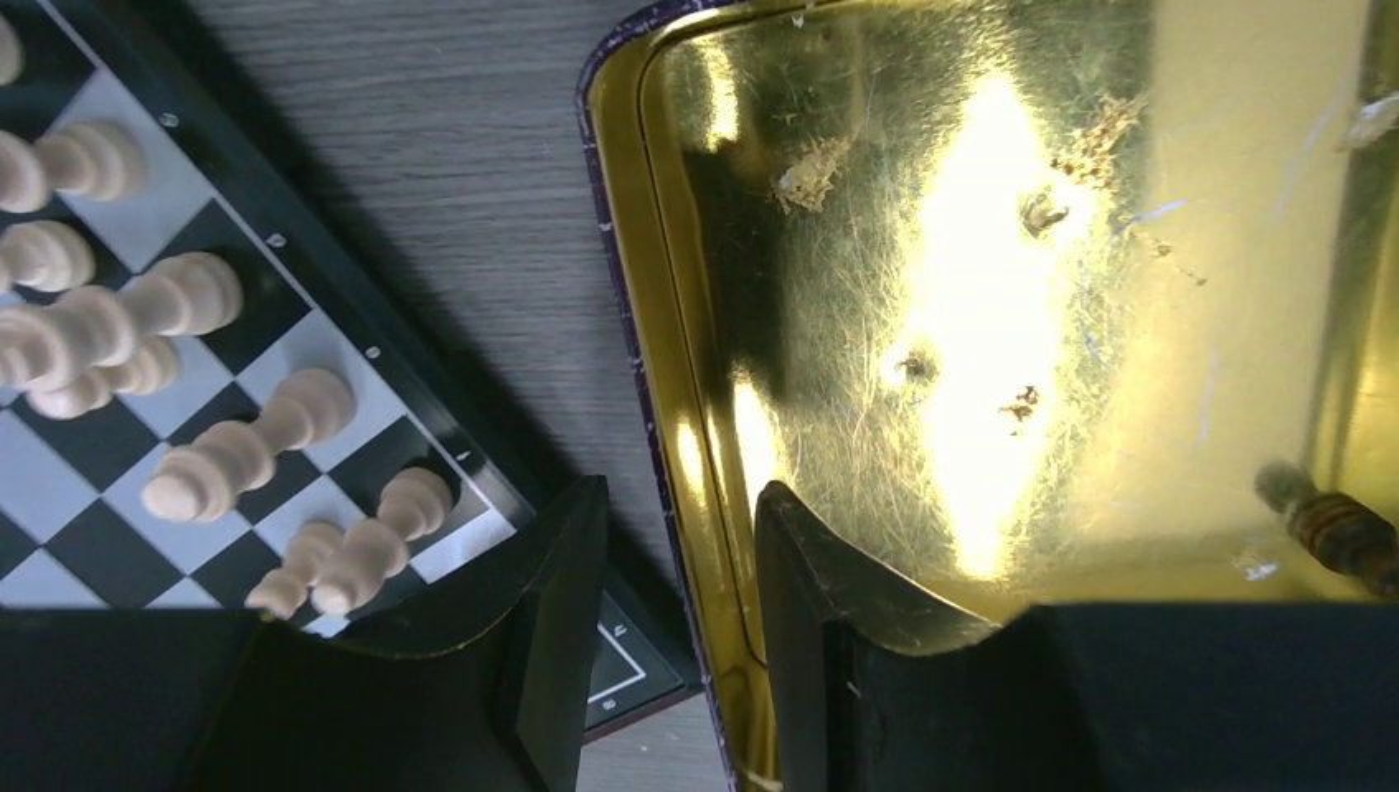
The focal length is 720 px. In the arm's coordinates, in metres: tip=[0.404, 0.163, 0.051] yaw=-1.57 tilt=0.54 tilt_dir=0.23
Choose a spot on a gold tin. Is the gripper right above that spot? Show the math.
Gold tin: at (1007, 230)
Where the gripper would land: (676, 491)
Offset right in the picture ~ 0.067 m
Offset up in the picture ~ 0.052 m
Picture right, in the arm's axes = (cos(yaw), sin(yaw)) = (cos(-1.57), sin(-1.57)) = (0.001, -1.000)
Picture up, in the arm's axes = (-sin(yaw), cos(yaw)) = (1.000, 0.001)
Move = offset right * picture right + offset up * picture up = 0.067 * (0.001, -1.000) + 0.052 * (1.000, 0.001) = (0.052, -0.067) m
Target = tip + move = (0.404, 0.163) + (0.052, -0.067) = (0.456, 0.096) m
Distance to move = sqrt(0.052**2 + (-0.067)**2) = 0.085 m
Lined up (within 0.02 m)? 0.085 >= 0.02, so no
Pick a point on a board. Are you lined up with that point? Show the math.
Board: at (89, 553)
Where the gripper would land: (676, 491)
Offset right in the picture ~ -0.175 m
Offset up in the picture ~ -0.042 m
Picture right, in the arm's axes = (cos(yaw), sin(yaw)) = (cos(-1.57), sin(-1.57)) = (0.001, -1.000)
Picture up, in the arm's axes = (-sin(yaw), cos(yaw)) = (1.000, 0.001)
Move = offset right * picture right + offset up * picture up = -0.175 * (0.001, -1.000) + (-0.042) * (1.000, 0.001) = (-0.042, 0.175) m
Target = tip + move = (0.404, 0.163) + (-0.042, 0.175) = (0.362, 0.338) m
Distance to move = sqrt((-0.042)**2 + 0.175**2) = 0.180 m
Lined up (within 0.02 m)? 0.180 >= 0.02, so no
